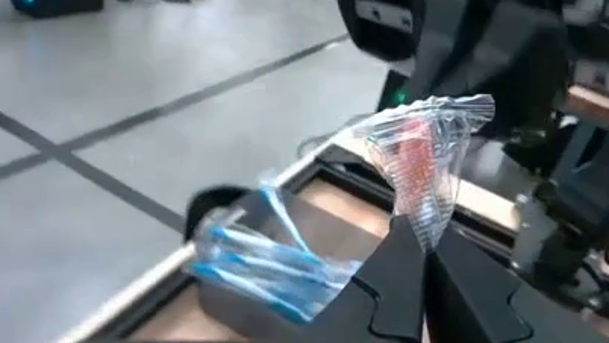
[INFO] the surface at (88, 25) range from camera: 333.1 cm
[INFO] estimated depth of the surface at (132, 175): 212.4 cm
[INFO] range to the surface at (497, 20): 19.8 cm
